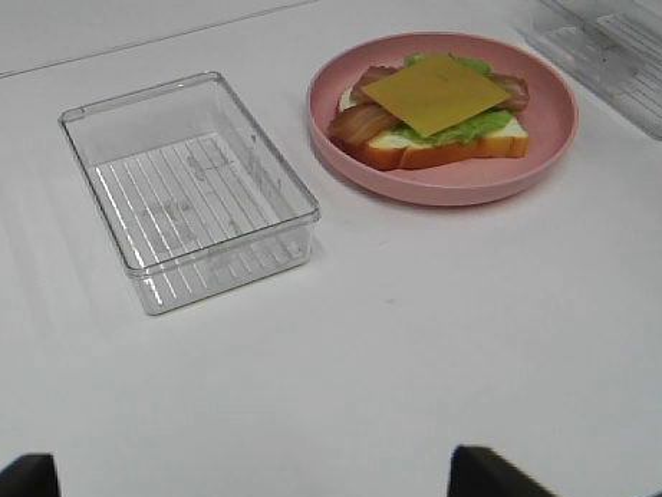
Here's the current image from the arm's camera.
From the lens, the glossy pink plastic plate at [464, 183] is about 0.539 meters away.
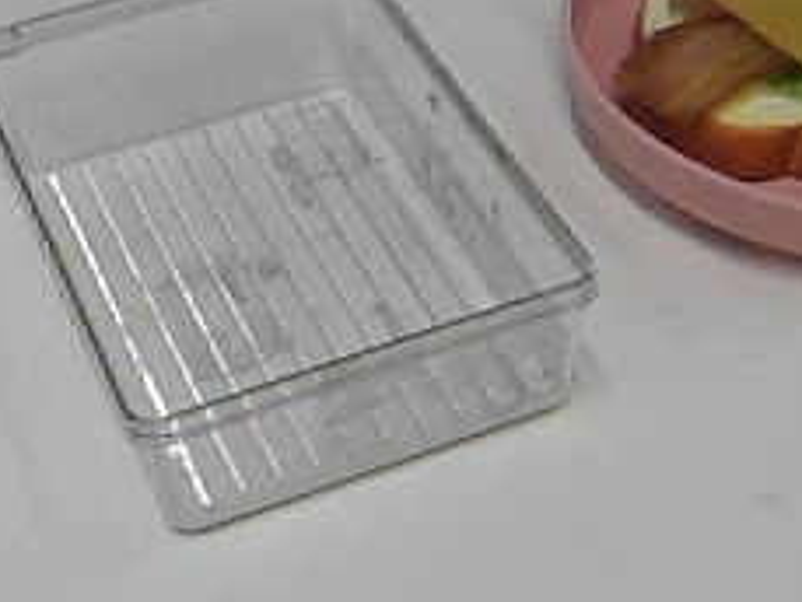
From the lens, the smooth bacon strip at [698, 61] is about 0.553 meters away.
